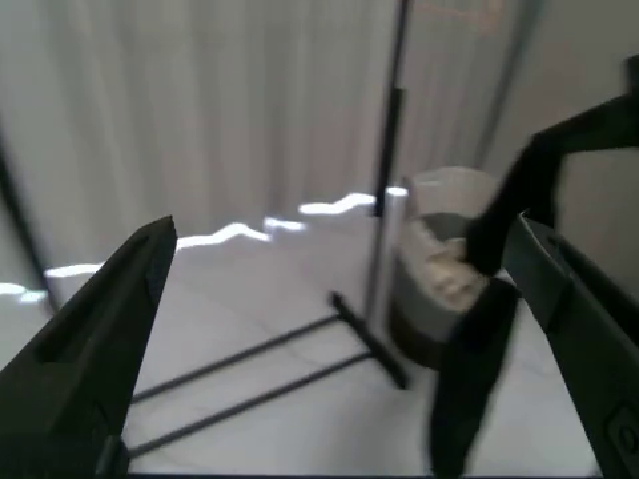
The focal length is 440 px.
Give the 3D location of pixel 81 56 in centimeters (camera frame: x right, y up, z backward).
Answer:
(-66.1, 51.1, -117.7)

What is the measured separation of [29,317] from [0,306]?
11.8 centimetres

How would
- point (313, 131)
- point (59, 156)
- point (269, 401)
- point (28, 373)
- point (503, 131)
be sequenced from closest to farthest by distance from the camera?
point (28, 373), point (269, 401), point (59, 156), point (313, 131), point (503, 131)

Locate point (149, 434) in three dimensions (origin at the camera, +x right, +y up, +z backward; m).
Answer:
(-0.405, -0.467, -1.013)

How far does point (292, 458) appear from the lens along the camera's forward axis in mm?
994

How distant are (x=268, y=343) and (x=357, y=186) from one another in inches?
37.83

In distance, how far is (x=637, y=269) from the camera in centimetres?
158.2

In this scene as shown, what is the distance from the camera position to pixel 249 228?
5.741 ft

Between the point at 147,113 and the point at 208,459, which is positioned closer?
the point at 208,459

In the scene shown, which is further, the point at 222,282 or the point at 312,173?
the point at 312,173

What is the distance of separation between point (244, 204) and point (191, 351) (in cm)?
66.6

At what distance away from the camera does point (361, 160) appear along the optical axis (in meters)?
1.90

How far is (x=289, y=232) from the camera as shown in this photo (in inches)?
69.96

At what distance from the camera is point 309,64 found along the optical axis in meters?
1.51

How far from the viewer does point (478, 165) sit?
2020mm

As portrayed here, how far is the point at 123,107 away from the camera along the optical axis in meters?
1.29

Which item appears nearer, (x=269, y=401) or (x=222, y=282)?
(x=269, y=401)

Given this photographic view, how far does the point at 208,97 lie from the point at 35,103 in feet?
1.63

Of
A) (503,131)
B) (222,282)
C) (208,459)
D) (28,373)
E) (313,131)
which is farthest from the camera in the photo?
(503,131)

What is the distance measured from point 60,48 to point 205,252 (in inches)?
31.15

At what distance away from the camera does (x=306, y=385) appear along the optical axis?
1.17 meters

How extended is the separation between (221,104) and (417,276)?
2.857ft

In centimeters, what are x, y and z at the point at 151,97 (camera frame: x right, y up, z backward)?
(-52.2, 44.0, -132.4)
